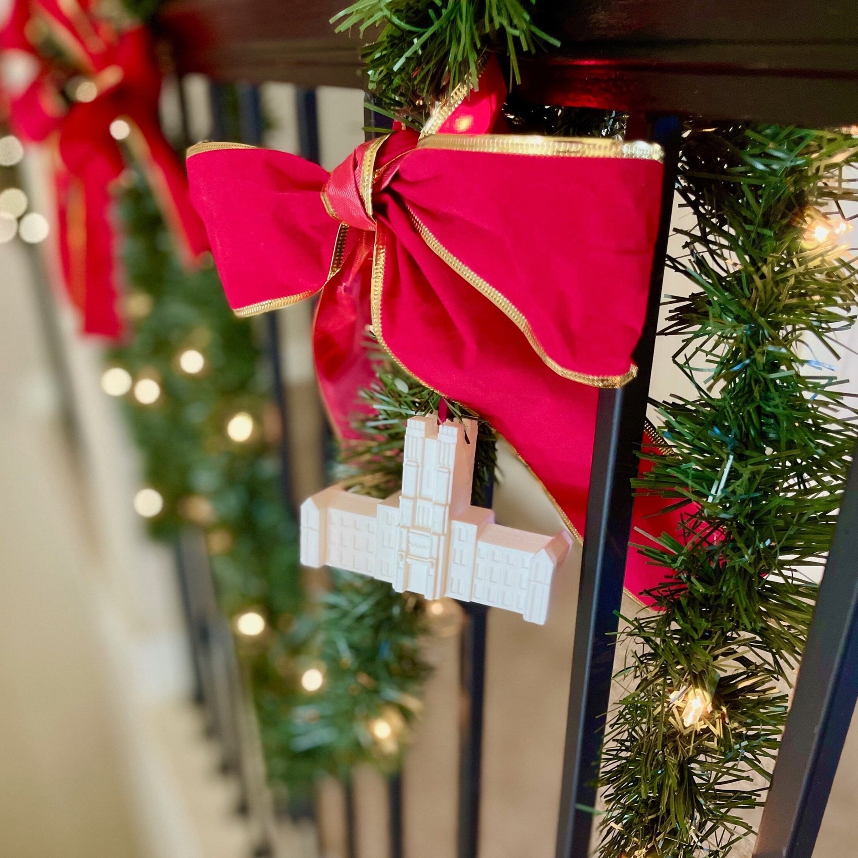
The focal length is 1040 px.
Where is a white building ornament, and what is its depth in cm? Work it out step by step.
Pixel: (432, 532)
Opposite edges: (309, 498), (556, 565)
Span in pixels = sqrt((556 - 309)^2 + (565 - 498)^2) = 256 px
Real span: about 10.3 cm
Depth = focal length * real span / span in pixels = 1040 * 10.3 / 256 = 41.8 cm
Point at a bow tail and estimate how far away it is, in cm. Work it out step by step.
Pixel: (497, 382)
Opposite edges: (377, 248), (665, 574)
Span in pixels = sqrt((665 - 377)^2 + (574 - 248)^2) = 435 px
Real span: about 16.1 cm
Depth = focal length * real span / span in pixels = 1040 * 16.1 / 435 = 38.5 cm
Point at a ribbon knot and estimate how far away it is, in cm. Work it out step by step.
Pixel: (353, 188)
Opposite edges: (345, 224), (364, 143)
Span in pixels = sqrt((364 - 345)^2 + (224 - 143)^2) = 83 px
Real span: about 2.9 cm
Depth = focal length * real span / span in pixels = 1040 * 2.9 / 83 = 36.3 cm
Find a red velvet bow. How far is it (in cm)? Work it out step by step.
Pixel: (454, 269)
Opposite edges: (188, 170), (638, 333)
Span in pixels = sqrt((638 - 188)^2 + (333 - 170)^2) = 479 px
Real span: about 17.1 cm
Depth = focal length * real span / span in pixels = 1040 * 17.1 / 479 = 37.1 cm
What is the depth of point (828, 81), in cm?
30.0
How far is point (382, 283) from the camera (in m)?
0.379
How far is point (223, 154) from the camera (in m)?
0.393
